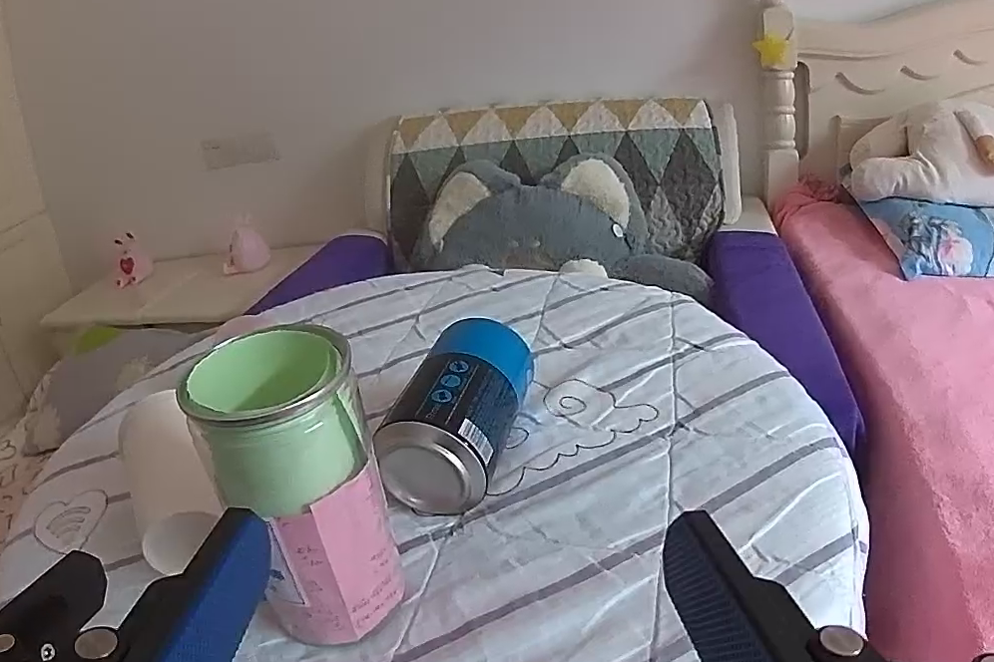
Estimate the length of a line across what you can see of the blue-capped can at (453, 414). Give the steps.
True size: about 5.9 cm
Edges: (401, 394), (506, 435)
Size in the image = sqrt((506 - 401)^2 + (435 - 394)^2) = 113 px
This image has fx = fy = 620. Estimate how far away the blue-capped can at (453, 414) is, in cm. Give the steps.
Depth = focal length * true size / size in the image = 620 * 5.9 / 113 = 32.4 cm
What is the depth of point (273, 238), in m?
1.609
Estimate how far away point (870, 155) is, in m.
0.938
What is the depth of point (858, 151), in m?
0.960
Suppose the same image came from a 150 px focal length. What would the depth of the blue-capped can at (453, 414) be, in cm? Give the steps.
Depth = focal length * true size / size in the image = 150 * 5.9 / 113 = 7.8 cm
